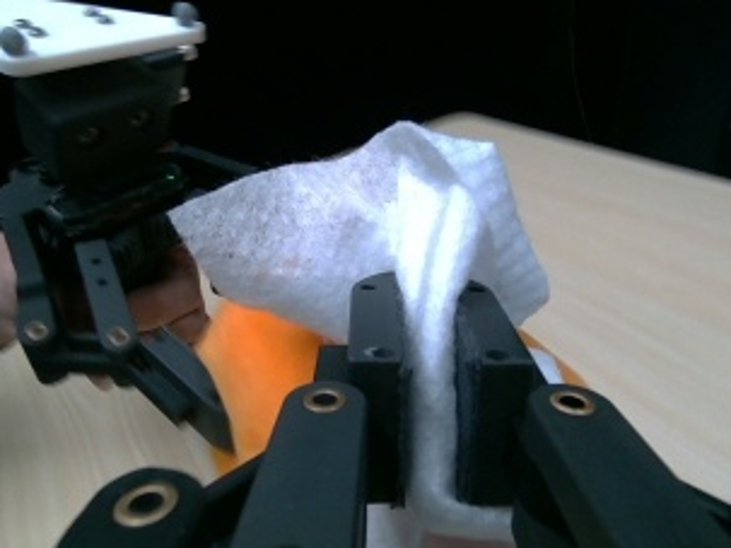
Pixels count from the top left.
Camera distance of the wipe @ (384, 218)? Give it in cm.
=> approximately 10.7 centimetres
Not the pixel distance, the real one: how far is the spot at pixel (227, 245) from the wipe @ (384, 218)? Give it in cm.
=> approximately 3.5 centimetres
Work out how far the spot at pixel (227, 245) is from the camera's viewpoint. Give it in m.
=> approximately 0.114 metres
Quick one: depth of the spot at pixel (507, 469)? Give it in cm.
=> approximately 7.6 centimetres
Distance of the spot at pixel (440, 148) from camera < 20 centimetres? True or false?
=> true
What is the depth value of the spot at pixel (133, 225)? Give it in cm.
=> approximately 18.7 centimetres
